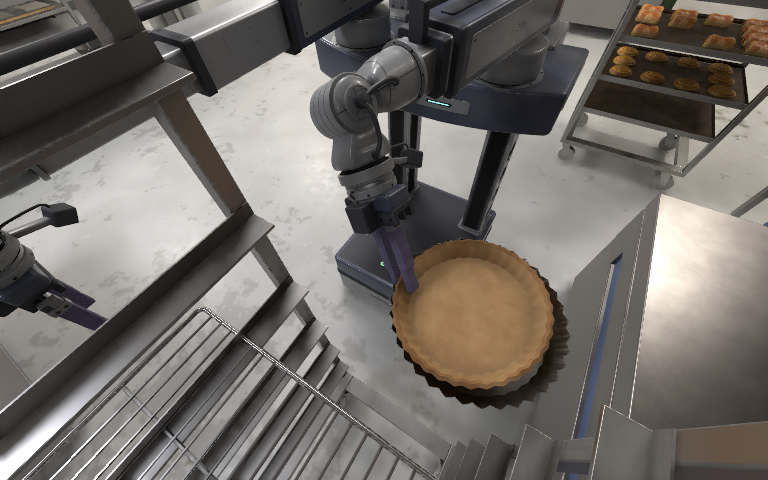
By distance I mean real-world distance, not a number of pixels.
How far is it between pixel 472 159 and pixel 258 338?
5.804 ft

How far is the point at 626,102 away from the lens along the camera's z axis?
165.2 cm

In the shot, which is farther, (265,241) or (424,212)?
(424,212)

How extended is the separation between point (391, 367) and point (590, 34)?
3.617 metres

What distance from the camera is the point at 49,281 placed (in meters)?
0.357

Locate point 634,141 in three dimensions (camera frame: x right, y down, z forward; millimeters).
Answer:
(1631, -641, 1955)

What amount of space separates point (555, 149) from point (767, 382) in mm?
1615

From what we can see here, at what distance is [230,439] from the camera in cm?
51.4

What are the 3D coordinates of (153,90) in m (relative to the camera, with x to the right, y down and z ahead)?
(-0.150, -0.098, 0.196)

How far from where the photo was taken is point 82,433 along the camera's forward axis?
1098 millimetres

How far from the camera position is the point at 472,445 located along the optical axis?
637mm

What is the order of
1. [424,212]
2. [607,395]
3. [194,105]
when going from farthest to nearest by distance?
[194,105] → [424,212] → [607,395]

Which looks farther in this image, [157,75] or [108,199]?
[108,199]

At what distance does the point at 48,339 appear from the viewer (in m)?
1.310

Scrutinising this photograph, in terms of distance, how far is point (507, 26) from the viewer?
426mm

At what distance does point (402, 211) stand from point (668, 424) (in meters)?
0.693

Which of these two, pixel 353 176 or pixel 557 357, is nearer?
pixel 353 176

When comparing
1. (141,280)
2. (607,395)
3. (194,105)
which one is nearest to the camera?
(607,395)

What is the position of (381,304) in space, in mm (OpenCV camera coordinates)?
(-11, 277, 1289)

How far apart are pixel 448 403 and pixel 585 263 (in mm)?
938

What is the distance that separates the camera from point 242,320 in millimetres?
1331

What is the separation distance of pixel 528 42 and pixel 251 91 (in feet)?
8.318

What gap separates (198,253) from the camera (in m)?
0.314
